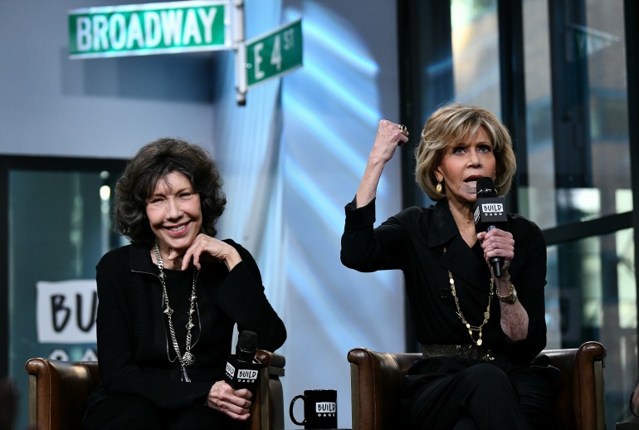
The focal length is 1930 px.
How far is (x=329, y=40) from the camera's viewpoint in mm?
11305

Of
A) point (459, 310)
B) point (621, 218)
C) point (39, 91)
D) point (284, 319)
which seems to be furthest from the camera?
point (39, 91)

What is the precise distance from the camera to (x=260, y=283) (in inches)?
236

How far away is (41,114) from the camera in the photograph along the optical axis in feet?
44.3

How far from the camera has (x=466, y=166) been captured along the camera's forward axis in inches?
220

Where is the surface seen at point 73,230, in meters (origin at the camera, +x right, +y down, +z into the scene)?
(-1.78, 0.11, 13.98)

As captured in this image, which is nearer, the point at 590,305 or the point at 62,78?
the point at 590,305

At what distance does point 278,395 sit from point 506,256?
4.78ft

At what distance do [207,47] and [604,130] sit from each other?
3.15 meters

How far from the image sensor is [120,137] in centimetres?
1388

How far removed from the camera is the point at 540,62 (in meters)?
9.16

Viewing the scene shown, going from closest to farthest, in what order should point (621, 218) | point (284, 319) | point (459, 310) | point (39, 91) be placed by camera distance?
1. point (459, 310)
2. point (621, 218)
3. point (284, 319)
4. point (39, 91)

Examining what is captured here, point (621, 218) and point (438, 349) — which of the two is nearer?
point (438, 349)

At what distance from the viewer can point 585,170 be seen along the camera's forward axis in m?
8.49

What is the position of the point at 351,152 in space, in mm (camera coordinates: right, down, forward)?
(185, -362, 11180)

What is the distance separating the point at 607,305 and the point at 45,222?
6501 mm

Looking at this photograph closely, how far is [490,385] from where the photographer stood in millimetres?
4742

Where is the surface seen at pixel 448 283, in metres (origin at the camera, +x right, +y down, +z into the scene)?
(0.37, 0.20, 5.55)

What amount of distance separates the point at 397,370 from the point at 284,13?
574cm

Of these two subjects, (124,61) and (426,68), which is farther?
(124,61)

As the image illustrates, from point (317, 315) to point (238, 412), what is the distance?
5719 millimetres

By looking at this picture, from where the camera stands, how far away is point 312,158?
11.0m

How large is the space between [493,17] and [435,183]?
424cm
